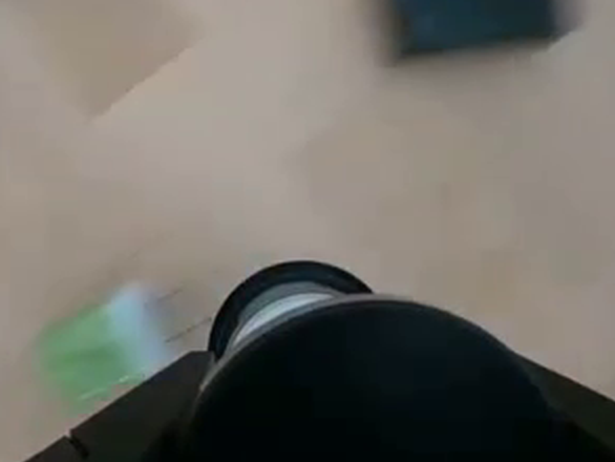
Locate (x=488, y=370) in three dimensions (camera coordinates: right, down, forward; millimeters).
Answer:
(21, 16, 78)

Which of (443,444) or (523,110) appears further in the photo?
(523,110)

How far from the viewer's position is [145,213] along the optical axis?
23.1 centimetres

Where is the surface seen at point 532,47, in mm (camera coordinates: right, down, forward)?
(80, -66, 250)

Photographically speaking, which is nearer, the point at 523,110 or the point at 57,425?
the point at 57,425

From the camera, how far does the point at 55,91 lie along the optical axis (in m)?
0.231

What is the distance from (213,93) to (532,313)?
13.6 centimetres

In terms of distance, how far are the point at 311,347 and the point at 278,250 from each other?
15.9 cm

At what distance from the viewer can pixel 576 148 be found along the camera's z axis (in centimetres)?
24.9

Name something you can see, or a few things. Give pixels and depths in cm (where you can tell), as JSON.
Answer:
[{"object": "black round roll", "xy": [366, 448], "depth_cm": 7.5}, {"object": "lighter ring", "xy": [280, 307]}]

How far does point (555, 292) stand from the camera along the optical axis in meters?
0.244

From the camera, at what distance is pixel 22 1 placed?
233 millimetres

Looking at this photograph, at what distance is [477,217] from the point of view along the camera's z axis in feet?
0.797

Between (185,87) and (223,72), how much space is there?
0.55 inches

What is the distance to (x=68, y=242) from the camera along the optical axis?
228mm

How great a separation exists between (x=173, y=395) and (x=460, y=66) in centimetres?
19.4

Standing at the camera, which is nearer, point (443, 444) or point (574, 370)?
point (443, 444)

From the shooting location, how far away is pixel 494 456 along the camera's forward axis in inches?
3.01
